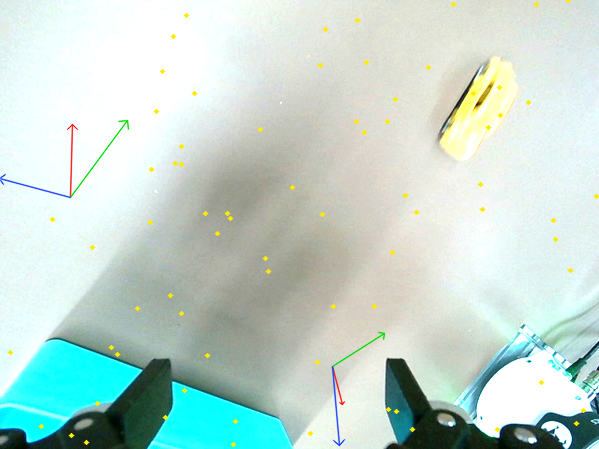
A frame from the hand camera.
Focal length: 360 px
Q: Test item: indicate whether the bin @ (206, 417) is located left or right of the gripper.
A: Left
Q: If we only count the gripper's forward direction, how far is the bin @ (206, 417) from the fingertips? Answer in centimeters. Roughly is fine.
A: 22 cm
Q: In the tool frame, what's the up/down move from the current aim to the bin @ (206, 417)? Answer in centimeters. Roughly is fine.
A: 17 cm down
